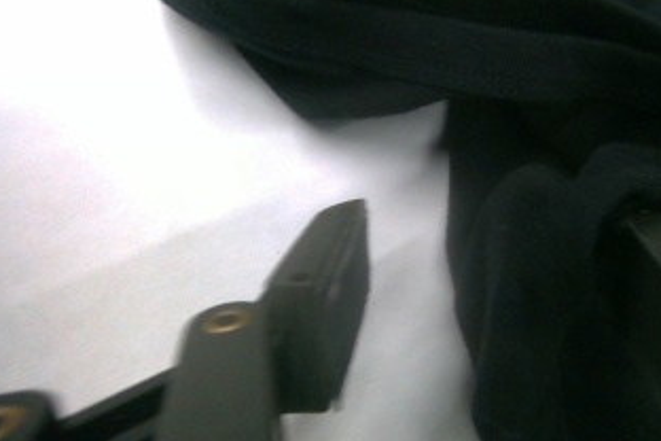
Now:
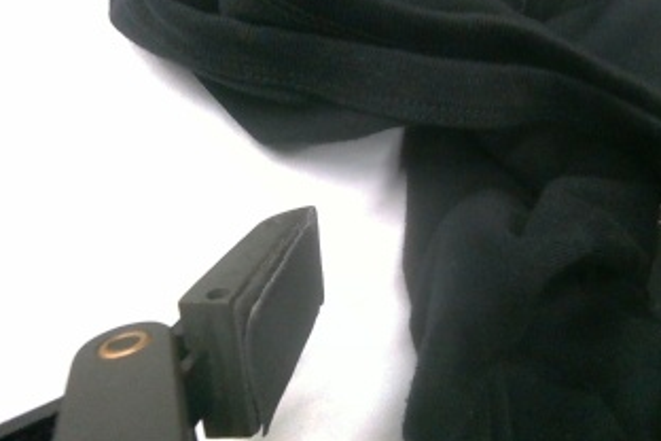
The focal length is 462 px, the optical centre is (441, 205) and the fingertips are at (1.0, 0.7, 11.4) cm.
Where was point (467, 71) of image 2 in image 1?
[524, 40]
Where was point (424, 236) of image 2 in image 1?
[468, 218]
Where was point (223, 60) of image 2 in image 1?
[271, 31]
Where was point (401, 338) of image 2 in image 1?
[444, 320]
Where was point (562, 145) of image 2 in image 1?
[614, 128]
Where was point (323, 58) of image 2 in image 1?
[375, 28]
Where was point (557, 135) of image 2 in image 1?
[609, 114]
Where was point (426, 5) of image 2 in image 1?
out of view
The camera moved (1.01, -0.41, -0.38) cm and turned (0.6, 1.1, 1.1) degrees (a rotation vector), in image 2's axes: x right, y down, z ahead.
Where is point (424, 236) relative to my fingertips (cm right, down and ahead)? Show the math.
Same point in image 1: (468, 218)
Lens distortion: small
With the camera's turn undone = (468, 218) rotated by (-0.6, -1.1, -1.1) degrees = (459, 222)
Disparity in x = 459 − 424 = 35 px
Pixels from centre = 459 − 441 = 18 px
Depth = (focal length × move right − pixels from centre × move ahead) / disparity = (462 × 1.01 − 18 × (-0.38)) / 35 = (466.62 − (-6.84)) / 35 = 473.46 / 35 = 13.5 cm
Right of the camera = (x − centre x) × depth / focal length = (424 − 441) × 13.5 / 462 = -0.5 cm
Down from the camera = (y − centre y) × depth / focal length = (236 − 205) × 13.5 / 462 = 0.9 cm
Offset = (right, down, depth) − fingertips = (-0.5, 0.9, 13.5) − (1.0, 0.7, 11.4) = (-1.5, 0.2, 2.1) cm
Between the fingers? no
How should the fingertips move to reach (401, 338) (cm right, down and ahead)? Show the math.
Same point in image 1: (444, 320)
Lens distortion: small
With the camera's turn undone = (444, 320) rotated by (-0.6, -1.1, -1.1) degrees = (437, 325)
Disparity in x = 437 − 401 = 36 px
Pixels from centre = 437 − 441 = -4 px
Depth = (focal length × move right − pixels from centre × move ahead) / disparity = (462 × 1.01 − (-4) × (-0.38)) / 36 = (466.62 − 1.52) / 36 = 465.1 / 36 = 12.9 cm
Right of the camera = (x − centre x) × depth / focal length = (401 − 441) × 12.9 / 462 = -1.1 cm
Down from the camera = (y − centre y) × depth / focal length = (338 − 205) × 12.9 / 462 = 3.7 cm
Offset = (right, down, depth) − fingertips = (-1.1, 3.7, 12.9) − (1.0, 0.7, 11.4) = (-2.1, 3.0, 1.5) cm
Between the fingers? no
